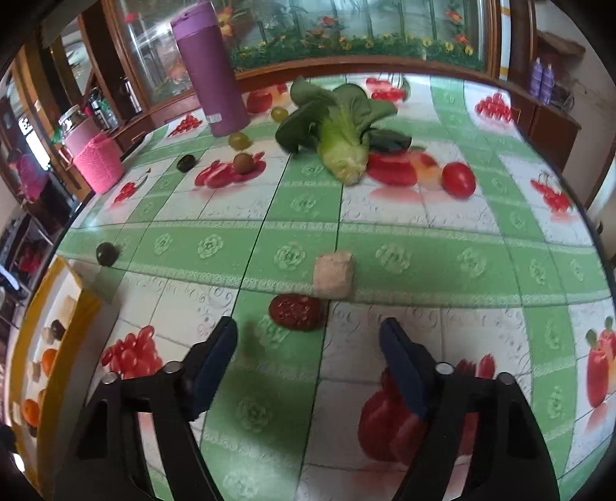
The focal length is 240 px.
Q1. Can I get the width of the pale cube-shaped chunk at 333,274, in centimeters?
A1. 2 cm

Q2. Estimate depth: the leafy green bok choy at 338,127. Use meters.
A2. 0.18 m

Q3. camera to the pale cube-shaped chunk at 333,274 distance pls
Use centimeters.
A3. 12 cm

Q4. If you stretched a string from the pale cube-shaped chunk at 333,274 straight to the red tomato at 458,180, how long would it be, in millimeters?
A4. 132 mm

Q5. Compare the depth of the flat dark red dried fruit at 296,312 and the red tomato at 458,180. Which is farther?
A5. The red tomato

